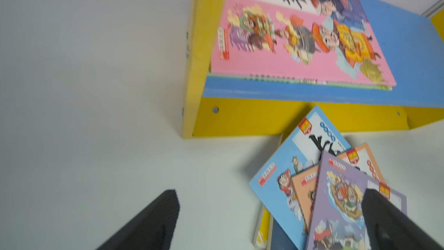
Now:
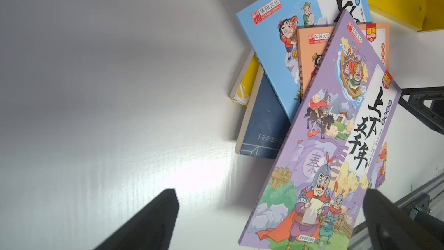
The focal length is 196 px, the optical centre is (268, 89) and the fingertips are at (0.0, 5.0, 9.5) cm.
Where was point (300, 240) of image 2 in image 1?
out of view
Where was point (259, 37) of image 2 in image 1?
[265, 194]
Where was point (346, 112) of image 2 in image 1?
[352, 235]
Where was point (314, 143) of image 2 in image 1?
out of view
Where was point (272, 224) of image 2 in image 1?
out of view
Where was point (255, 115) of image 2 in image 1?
out of view
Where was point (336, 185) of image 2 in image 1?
out of view
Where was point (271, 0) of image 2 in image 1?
[269, 165]
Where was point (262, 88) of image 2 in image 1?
[275, 232]
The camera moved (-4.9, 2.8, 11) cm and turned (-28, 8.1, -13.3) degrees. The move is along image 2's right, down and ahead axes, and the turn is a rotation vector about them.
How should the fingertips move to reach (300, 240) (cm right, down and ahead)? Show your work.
Same point in image 1: out of view, so can't triangulate
Depth ≈ 20.8 cm
Right of the camera ≈ 3.3 cm
Down from the camera ≈ 15.1 cm
Offset = (right, down, depth) − fingertips = (3.3, 15.1, 20.8) − (0.0, 5.0, 9.5) = (3.3, 10.1, 11.3) cm
Would closing now pinch that exact spot? no
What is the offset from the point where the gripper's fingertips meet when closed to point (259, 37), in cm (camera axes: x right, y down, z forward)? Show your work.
Same point in image 1: (265, 194)
Lens distortion: small, but non-square pixels can throw off triangulation
Depth ≈ 16.8 cm
Right of the camera ≈ -0.8 cm
Down from the camera ≈ -4.1 cm
Offset = (right, down, depth) − fingertips = (-0.8, -4.1, 16.8) − (0.0, 5.0, 9.5) = (-0.8, -9.1, 7.3) cm
Would closing now pinch that exact spot? no
